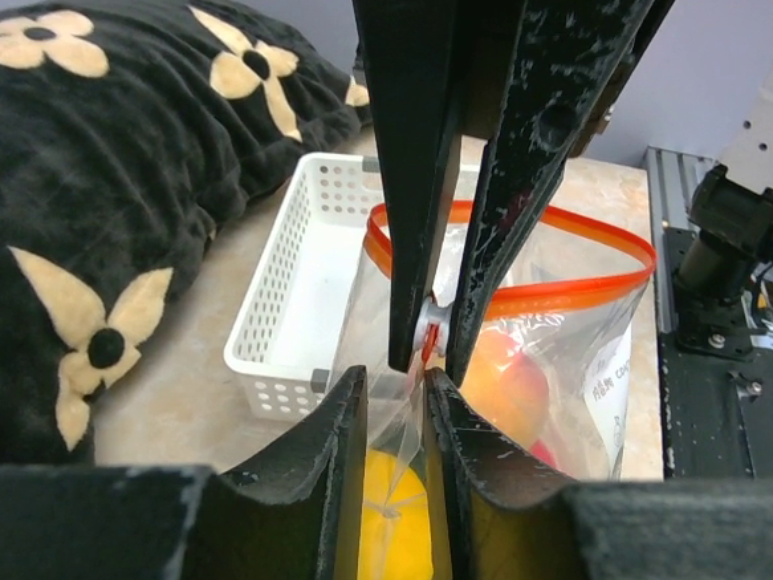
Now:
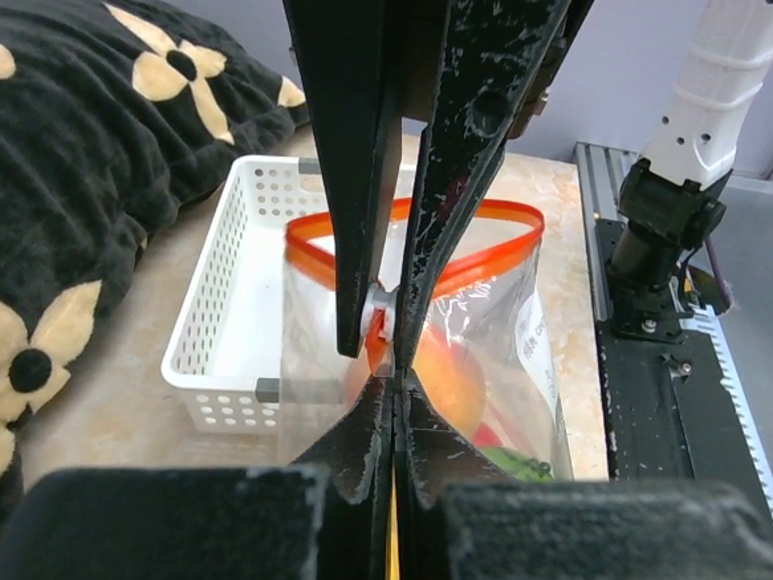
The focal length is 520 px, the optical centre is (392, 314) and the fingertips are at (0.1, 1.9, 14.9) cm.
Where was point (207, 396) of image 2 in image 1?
[265, 383]
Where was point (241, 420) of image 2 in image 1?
[296, 408]
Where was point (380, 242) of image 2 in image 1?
[437, 255]
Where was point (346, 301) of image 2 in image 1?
[401, 314]
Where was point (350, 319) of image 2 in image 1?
[403, 332]
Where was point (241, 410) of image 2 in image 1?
[296, 399]
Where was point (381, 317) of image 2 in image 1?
[434, 333]
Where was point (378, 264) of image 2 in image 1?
[433, 277]
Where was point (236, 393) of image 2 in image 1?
[292, 382]
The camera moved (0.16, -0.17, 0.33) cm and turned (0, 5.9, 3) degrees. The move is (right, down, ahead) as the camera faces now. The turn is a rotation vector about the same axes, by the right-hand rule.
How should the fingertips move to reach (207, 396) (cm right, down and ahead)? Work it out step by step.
Match in image 1: (265, 383)
Lens distortion: small
Corrected for the turn = (265, 383) rotated by (0, -5.9, -3) degrees = (211, 393)
Shift in x = 211 - 207 = 4 px, too small to triangulate
Depth by eye ≈ 35.5 cm
Right of the camera = (x - centre x) · depth / focal length = (207 - 392) · 35.5 / 520 = -12.6 cm
Down from the camera = (y - centre y) · depth / focal length = (396 - 314) · 35.5 / 520 = 5.6 cm
Offset = (right, down, depth) - fingertips = (-12.6, 5.6, 35.5) - (0.1, 1.9, 14.9) = (-12.7, 3.7, 20.6) cm
Would closing now pinch that exact spot? no
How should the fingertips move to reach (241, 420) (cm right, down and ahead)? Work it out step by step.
Match in image 1: (296, 408)
Lens distortion: small
Corrected for the turn = (296, 408) rotated by (0, -5.9, -3) degrees = (245, 417)
Shift in x = 245 - 241 = 4 px, too small to triangulate
Depth by eye ≈ 38.4 cm
Right of the camera = (x - centre x) · depth / focal length = (241 - 392) · 38.4 / 520 = -11.2 cm
Down from the camera = (y - centre y) · depth / focal length = (420 - 314) · 38.4 / 520 = 7.8 cm
Offset = (right, down, depth) - fingertips = (-11.2, 7.8, 38.4) - (0.1, 1.9, 14.9) = (-11.3, 5.9, 23.5) cm
Would closing now pinch that exact spot? no
